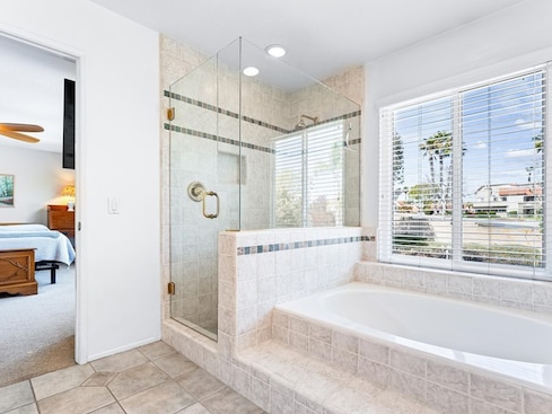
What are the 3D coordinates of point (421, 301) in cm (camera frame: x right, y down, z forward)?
(105, 69, 218)

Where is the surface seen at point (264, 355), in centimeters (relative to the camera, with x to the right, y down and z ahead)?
(-6, 86, 171)

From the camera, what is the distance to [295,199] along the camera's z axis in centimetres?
250

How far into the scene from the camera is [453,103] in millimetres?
2347

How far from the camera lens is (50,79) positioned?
335cm

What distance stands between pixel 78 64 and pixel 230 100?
105 centimetres

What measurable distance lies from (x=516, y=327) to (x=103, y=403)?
2381mm

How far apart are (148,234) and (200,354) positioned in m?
1.00

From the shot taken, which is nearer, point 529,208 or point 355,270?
point 529,208

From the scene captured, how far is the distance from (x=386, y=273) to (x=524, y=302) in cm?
90

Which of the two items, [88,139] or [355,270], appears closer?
[88,139]

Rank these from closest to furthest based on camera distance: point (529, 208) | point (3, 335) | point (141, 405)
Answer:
point (141, 405), point (529, 208), point (3, 335)

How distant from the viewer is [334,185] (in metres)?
2.75

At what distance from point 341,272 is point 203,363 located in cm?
127

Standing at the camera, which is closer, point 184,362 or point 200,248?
point 184,362

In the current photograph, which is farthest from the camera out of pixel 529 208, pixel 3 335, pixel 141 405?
pixel 3 335

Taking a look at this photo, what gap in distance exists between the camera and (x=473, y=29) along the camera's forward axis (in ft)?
7.40

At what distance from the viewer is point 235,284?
1.78 meters

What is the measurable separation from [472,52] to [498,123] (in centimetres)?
57

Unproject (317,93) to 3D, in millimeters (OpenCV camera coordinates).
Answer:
(384, -1043, 2817)

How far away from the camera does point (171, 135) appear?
8.30 ft

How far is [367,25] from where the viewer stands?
2311mm

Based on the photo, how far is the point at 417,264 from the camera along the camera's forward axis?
8.19ft
